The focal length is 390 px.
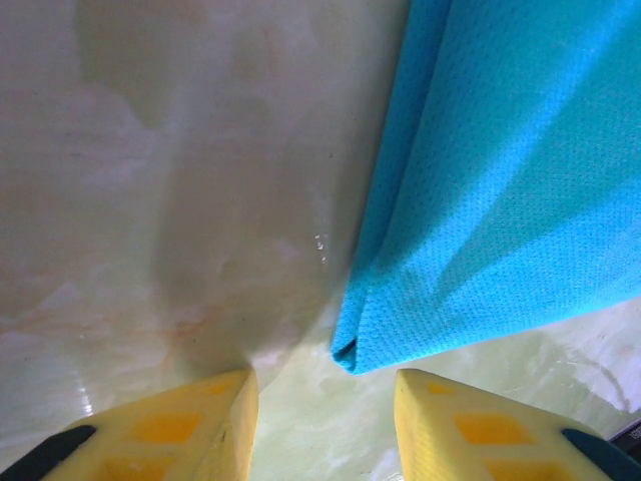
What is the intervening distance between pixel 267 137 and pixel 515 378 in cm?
15.7

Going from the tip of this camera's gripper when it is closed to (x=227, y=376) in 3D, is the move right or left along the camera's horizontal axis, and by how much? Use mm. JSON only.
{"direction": "left", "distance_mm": 21}

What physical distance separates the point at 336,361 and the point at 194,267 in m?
0.048

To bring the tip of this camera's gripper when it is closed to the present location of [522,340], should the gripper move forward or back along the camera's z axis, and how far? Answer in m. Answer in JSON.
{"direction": "forward", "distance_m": 0.060}

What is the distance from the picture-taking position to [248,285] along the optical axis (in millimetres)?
80

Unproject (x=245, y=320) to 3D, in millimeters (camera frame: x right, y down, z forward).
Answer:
(-16, 17, 84)

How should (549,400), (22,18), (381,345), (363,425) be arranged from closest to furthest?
(22,18), (381,345), (363,425), (549,400)

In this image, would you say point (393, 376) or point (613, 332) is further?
point (613, 332)

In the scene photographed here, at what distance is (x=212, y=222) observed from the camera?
7.1 centimetres

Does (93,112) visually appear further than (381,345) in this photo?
No

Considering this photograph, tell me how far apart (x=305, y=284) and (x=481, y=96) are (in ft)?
0.175

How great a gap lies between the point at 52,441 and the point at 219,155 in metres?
0.052

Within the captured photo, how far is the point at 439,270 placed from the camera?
9.6 centimetres

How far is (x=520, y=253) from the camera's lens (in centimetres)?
10.8

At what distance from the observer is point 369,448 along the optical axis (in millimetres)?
133

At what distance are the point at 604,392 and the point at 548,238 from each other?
0.681 ft

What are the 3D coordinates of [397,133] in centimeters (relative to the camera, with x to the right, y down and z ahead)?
(1.6, -2.2, 8.1)

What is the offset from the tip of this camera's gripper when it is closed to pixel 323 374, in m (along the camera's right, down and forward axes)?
(0.000, 0.006, 0.009)

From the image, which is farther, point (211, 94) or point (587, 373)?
point (587, 373)

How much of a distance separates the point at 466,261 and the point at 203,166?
6.8cm

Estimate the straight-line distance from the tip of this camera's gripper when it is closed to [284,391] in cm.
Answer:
1.4

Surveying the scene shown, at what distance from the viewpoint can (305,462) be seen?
11.8 centimetres

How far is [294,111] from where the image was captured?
0.069 m

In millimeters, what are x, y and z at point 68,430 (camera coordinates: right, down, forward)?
(-41, 31, 63)

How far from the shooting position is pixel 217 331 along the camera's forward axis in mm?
81

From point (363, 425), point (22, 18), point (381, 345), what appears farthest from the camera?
point (363, 425)

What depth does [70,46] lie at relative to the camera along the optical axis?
5.1 centimetres
